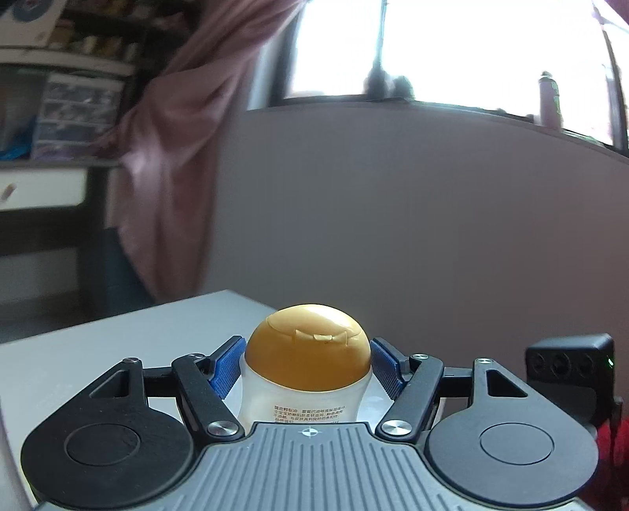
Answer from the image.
depth to the grey partition at [413, 216] ... 33.9 inches
the point at [471, 335] compared to the rounded yellow flip cap at [309, 346], nearer ... the rounded yellow flip cap at [309, 346]
the point at [525, 124] observed depth ... 25.1 inches
sensor-to-point at [193, 381] distance ... 3.2 inches
camera range to the point at [382, 208] ... 35.9 inches
the point at [292, 417] distance from viewpoint ... 4.6 inches
